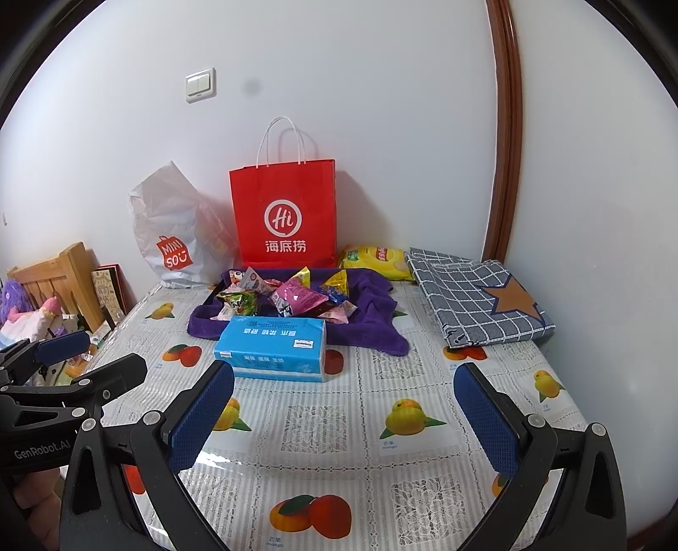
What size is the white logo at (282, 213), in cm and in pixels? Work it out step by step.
True span ≈ 8.2 cm
Edges: (282, 199), (282, 237)
Span in the image = 237 - 199 = 38 px
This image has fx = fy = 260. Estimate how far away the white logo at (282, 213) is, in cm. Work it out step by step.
Depth = focal length · true span / span in the image = 260 · 8.2 / 38 = 56.1 cm
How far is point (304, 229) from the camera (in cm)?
54.7
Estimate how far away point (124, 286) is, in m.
0.73
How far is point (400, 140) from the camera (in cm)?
55.9
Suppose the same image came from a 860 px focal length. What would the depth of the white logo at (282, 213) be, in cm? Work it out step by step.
Depth = focal length · true span / span in the image = 860 · 8.2 / 38 = 185.6 cm
